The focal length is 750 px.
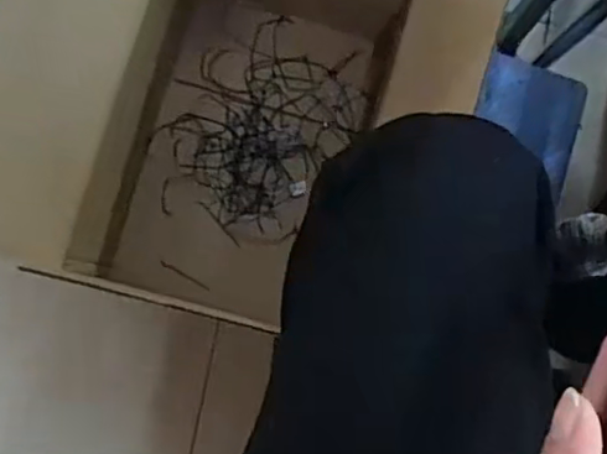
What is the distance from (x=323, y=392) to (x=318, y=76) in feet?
2.495

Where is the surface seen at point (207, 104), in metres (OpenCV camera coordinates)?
(-0.128, -0.171, 1.106)

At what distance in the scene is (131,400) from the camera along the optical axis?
112.2cm

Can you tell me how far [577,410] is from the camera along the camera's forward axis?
223mm

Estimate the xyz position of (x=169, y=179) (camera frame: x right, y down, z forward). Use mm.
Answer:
(-179, -63, 1086)

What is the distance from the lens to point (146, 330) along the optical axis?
112.2 centimetres

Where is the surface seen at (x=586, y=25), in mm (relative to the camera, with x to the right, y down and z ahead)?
(310, -220, 795)

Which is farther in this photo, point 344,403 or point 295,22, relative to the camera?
point 295,22

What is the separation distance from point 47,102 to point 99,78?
62 mm

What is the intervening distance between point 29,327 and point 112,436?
7.59 inches

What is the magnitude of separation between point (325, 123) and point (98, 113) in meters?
0.343

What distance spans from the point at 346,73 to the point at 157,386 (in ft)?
1.748

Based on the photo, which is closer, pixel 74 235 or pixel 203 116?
pixel 74 235

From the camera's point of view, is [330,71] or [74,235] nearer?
[74,235]

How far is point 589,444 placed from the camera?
0.725 ft

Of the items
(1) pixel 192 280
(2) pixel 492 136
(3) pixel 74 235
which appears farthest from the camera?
(1) pixel 192 280

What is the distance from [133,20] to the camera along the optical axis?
35.21 inches

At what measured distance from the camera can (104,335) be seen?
112.3 cm

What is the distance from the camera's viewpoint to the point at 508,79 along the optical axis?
881mm

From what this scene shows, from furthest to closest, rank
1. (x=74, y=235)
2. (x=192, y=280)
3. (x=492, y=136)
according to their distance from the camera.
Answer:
(x=192, y=280) → (x=74, y=235) → (x=492, y=136)

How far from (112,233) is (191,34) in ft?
0.991

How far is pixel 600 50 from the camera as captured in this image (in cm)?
115.2

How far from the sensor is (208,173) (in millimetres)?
1098
